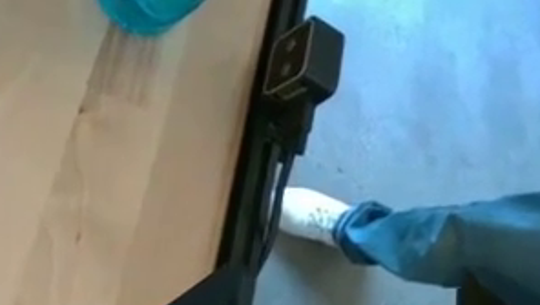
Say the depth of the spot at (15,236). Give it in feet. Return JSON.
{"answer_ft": 1.0}

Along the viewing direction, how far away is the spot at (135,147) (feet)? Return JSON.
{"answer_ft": 1.1}

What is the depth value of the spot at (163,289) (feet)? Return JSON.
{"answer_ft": 1.1}

